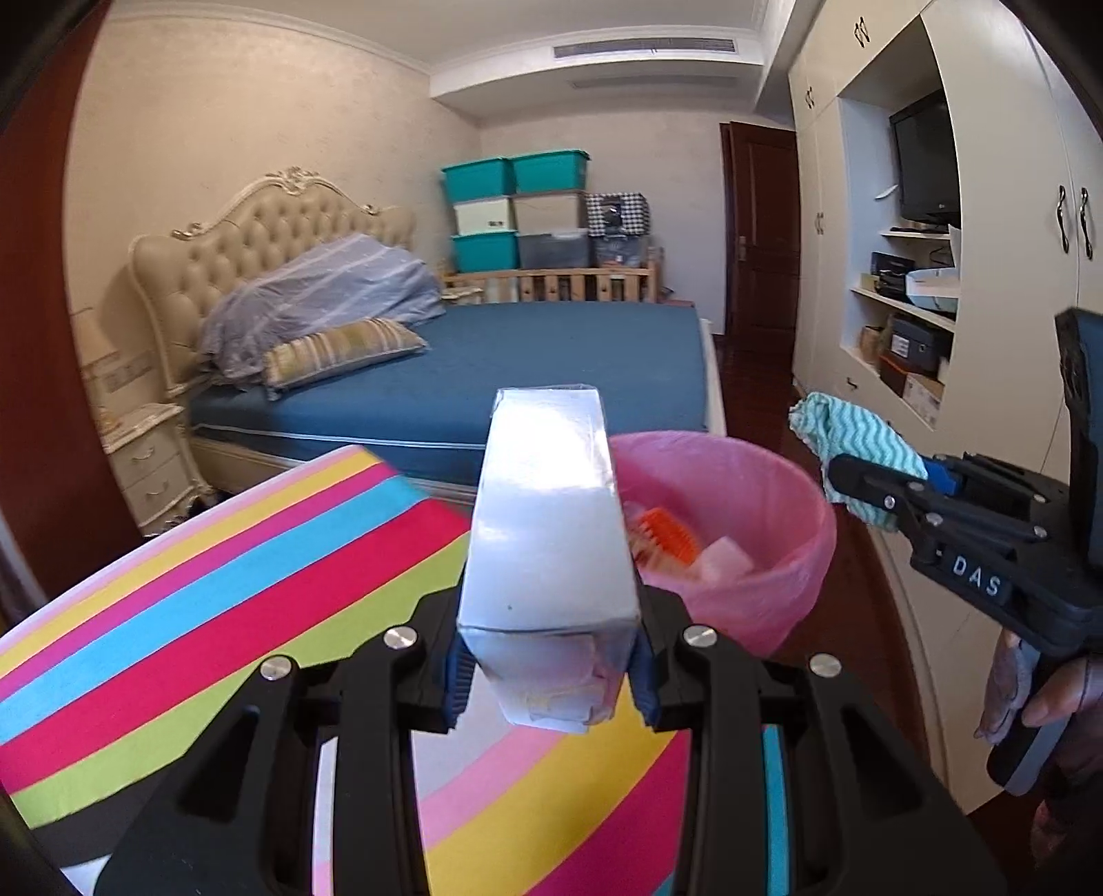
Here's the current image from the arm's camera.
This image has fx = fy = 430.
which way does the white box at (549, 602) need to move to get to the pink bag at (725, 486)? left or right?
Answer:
right
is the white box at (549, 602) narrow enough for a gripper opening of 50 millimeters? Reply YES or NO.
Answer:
YES
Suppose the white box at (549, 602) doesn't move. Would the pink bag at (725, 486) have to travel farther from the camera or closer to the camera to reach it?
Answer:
closer
